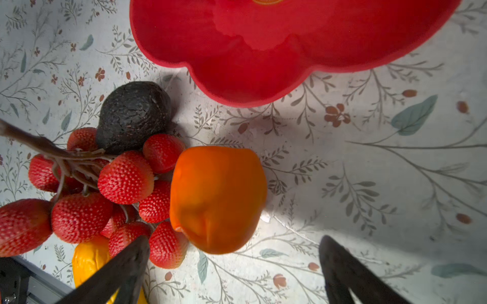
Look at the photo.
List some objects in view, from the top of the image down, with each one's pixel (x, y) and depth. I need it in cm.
- red flower-shaped bowl: [240, 53], 15.6 cm
- black avocado: [134, 112], 14.4 cm
- orange bell pepper: [218, 194], 10.1 cm
- red lychee bunch: [121, 198], 12.7 cm
- yellow bell pepper: [89, 257], 16.3 cm

